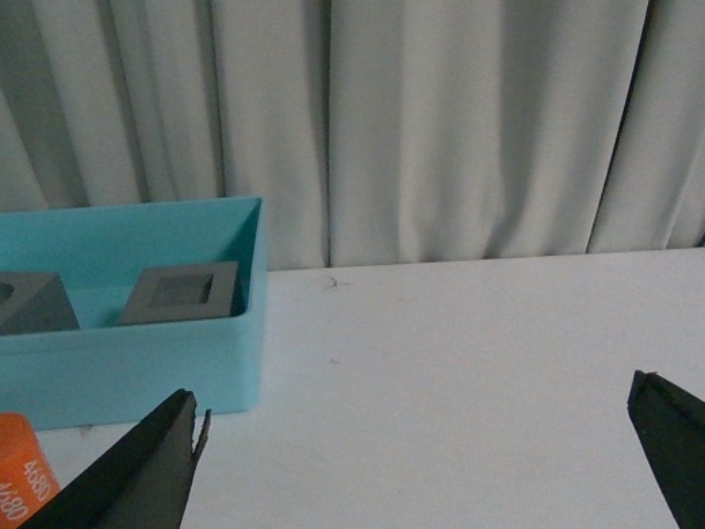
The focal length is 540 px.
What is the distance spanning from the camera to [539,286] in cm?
62.4

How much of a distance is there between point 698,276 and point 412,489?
18.14 inches

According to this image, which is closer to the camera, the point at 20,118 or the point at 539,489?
the point at 539,489

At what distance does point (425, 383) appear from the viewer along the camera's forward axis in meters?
0.490

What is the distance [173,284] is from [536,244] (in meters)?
0.437

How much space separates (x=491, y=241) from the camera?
0.679 m

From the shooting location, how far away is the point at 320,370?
1.663 ft

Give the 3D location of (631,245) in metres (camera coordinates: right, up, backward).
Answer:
(0.352, 0.024, -0.680)

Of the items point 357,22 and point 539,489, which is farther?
point 357,22

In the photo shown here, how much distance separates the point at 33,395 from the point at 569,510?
41.6 cm

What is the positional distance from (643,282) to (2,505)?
64.6 cm

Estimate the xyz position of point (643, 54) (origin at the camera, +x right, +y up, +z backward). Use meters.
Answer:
(0.293, 0.211, -0.543)

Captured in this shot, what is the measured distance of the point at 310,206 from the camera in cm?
62.3

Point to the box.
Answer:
(89, 360)

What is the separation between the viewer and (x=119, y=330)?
395 mm

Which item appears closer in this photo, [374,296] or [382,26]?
[382,26]

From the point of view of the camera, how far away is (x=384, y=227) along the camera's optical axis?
25.18 inches

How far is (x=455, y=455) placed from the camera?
41.8 centimetres
